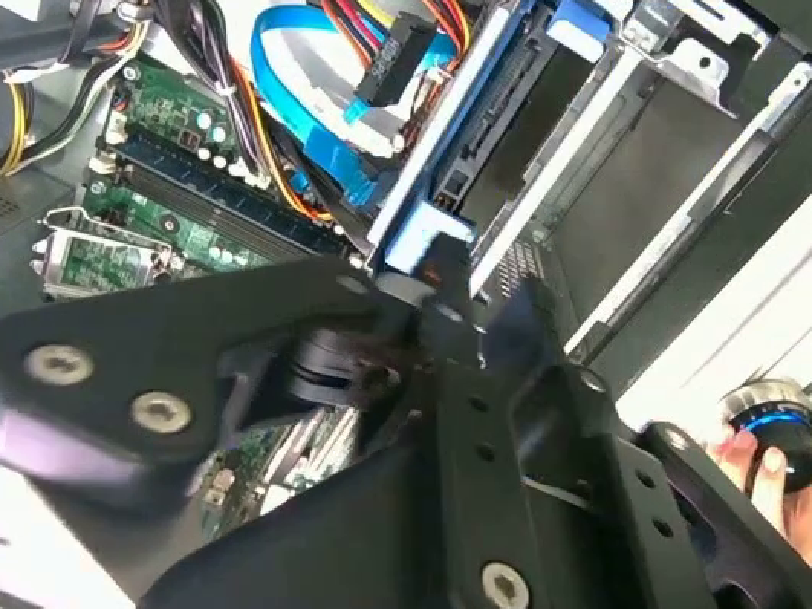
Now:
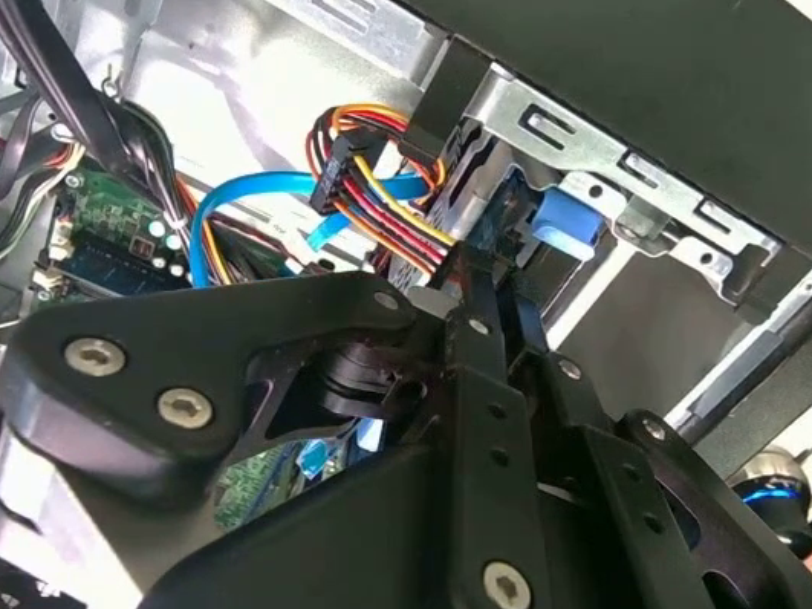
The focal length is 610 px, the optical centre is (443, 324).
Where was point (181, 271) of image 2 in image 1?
[224, 163]
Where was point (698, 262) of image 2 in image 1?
[696, 67]
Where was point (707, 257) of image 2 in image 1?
[705, 61]
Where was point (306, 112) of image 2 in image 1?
hidden
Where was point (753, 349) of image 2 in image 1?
[747, 150]
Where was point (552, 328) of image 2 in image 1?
[566, 139]
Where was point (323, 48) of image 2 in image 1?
out of view
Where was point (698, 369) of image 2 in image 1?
[698, 182]
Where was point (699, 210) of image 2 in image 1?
out of view
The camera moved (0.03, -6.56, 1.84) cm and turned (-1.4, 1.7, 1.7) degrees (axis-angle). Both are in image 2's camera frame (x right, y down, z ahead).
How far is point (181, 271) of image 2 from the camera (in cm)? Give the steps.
In image 1: (224, 163)
Lens distortion: small
With the camera's turn undone = (224, 163) rotated by (1.4, -1.7, -1.7) degrees = (197, 152)
Shift in y = 152 - 271 = -119 px
Pixels from centre = 152 - 324 = -172 px
Depth = (focal length * move down - pixels from centre * move ahead) / shift = (610 * (-6.56) - (-172) * 1.84) / (-119) = (-4001.6 - (-316.48)) / (-119) = -3685.12 / (-119) = 31.0 cm
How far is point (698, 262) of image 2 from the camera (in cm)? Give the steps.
In image 1: (696, 67)
Lens distortion: small
With the camera's turn undone = (696, 67) rotated by (1.4, -1.7, -1.7) degrees = (670, 45)
Shift in y = 45 - 262 = -217 px
Pixels from centre = 45 - 324 = -279 px
Depth = (focal length * move down - pixels from centre * move ahead) / shift = (610 * (-6.56) - (-279) * 1.84) / (-217) = (-4001.6 - (-513.36)) / (-217) = -3488.24 / (-217) = 16.1 cm
